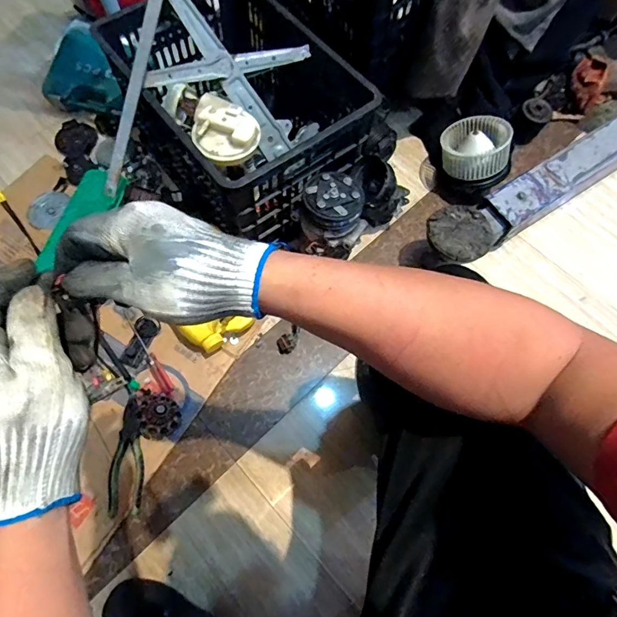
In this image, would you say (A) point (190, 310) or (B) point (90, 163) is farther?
(B) point (90, 163)

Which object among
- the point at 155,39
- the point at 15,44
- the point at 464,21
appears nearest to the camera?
the point at 155,39

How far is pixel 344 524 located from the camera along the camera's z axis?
735 mm

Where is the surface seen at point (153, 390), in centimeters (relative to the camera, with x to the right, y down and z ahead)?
(-30.0, 15.8, 79.1)

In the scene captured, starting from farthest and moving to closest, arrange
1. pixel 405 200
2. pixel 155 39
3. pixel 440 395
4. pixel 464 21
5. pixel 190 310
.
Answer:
1. pixel 405 200
2. pixel 464 21
3. pixel 155 39
4. pixel 440 395
5. pixel 190 310

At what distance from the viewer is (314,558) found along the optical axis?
0.711 metres

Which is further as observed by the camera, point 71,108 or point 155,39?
point 71,108

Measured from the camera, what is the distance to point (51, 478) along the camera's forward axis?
235 millimetres

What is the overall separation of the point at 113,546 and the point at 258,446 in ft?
0.962

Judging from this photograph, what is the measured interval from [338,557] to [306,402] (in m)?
0.267

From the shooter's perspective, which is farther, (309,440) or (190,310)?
(309,440)

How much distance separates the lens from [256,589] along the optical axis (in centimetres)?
68.7

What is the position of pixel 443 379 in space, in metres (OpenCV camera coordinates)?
(0.090, 0.047, 0.280)

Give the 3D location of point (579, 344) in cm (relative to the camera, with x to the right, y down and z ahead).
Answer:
(17.4, 2.3, 27.1)

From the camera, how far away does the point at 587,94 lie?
1.148 m

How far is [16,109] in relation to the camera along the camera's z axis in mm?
1073

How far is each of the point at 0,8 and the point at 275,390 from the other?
1.471m

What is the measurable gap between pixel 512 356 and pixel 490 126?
839 mm

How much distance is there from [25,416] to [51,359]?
0.036m

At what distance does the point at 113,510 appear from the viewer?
2.316 feet

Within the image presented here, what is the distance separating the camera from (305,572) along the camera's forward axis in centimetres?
70.2

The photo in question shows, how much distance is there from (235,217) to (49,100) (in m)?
0.688

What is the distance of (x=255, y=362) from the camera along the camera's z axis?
834 mm
